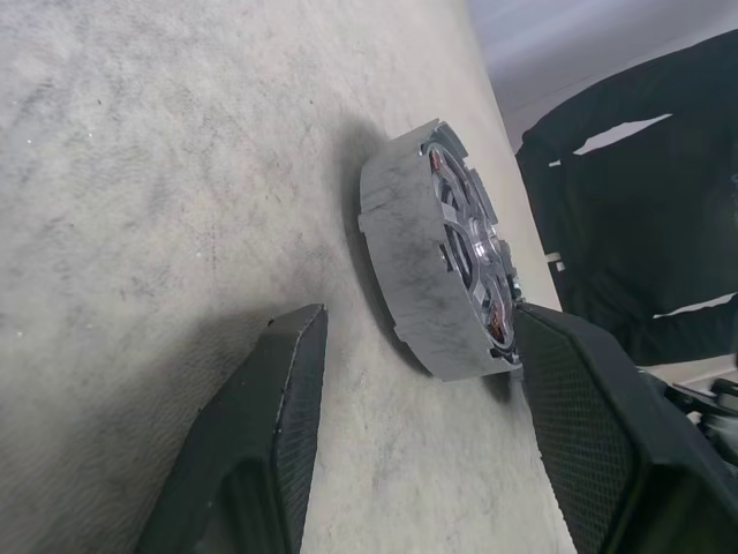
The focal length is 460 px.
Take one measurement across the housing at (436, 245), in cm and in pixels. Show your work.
Physical size ≈ 8.5 cm
Edges: (398, 137), (482, 375)
Size in pixels = √((482 − 398)² + (375 − 137)²) = 252 px
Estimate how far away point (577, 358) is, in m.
0.07
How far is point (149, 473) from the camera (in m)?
0.07
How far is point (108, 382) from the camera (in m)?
0.07
